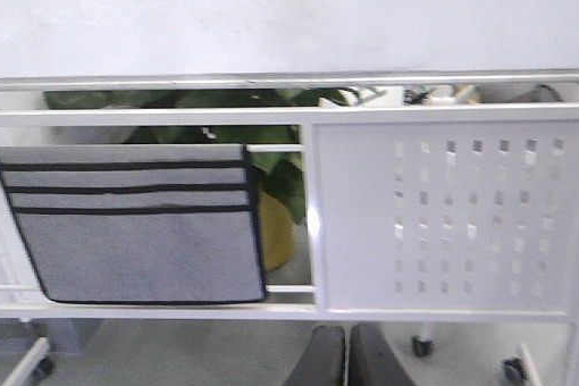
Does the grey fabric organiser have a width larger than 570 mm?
no
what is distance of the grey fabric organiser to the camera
About 935 mm.
